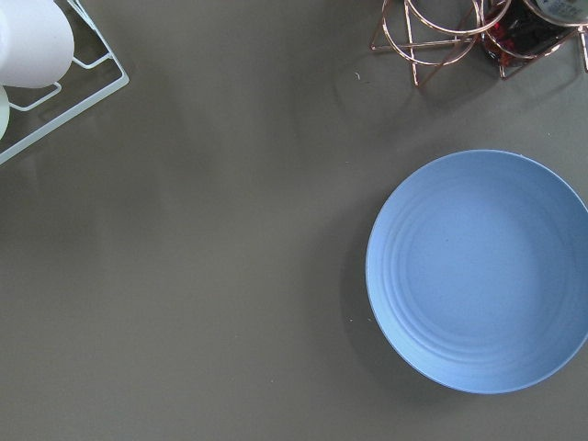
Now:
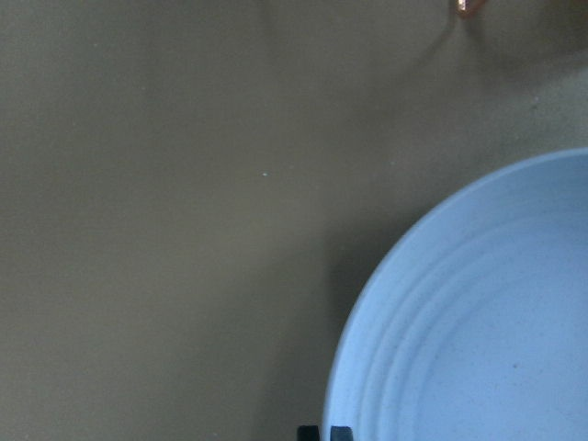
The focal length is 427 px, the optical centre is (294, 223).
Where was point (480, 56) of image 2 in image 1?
[426, 102]
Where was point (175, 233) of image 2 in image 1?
[314, 191]
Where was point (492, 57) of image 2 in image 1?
[432, 101]
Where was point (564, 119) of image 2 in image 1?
[467, 122]
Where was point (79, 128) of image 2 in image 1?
[271, 155]
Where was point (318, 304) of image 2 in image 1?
[374, 212]
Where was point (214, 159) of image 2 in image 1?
[325, 159]
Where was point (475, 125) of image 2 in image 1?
[429, 130]
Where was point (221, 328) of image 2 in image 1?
[337, 226]
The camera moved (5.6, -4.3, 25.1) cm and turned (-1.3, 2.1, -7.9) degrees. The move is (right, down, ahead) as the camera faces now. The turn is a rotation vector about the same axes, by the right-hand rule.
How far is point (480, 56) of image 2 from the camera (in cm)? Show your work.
Same point in image 1: (426, 102)
Lens distortion: small
Without the rotation = (426, 102) rotated by (1.3, -2.1, 7.9) degrees = (426, 111)
Shift in y = 111 - 56 = 55 px
Pixels from centre = 111 - 223 = -112 px
Depth = (focal length × move down - pixels from centre × move ahead) / shift = (427 × (-4.3) - (-112) × 25.1) / 55 = (-1836.1 - (-2811.2)) / 55 = 975.1 / 55 = 17.7 cm
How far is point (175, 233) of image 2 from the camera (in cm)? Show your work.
Same point in image 1: (314, 191)
Lens distortion: small
Without the rotation = (314, 191) rotated by (1.3, -2.1, 7.9) degrees = (303, 183)
Shift in x = 303 - 175 = 128 px
Pixels from centre = 303 - 294 = 9 px
Depth = (focal length × move right - pixels from centre × move ahead) / shift = (427 × 5.6 - 9 × 25.1) / 128 = (2391.2 - 225.9) / 128 = 2165.3 / 128 = 16.9 cm
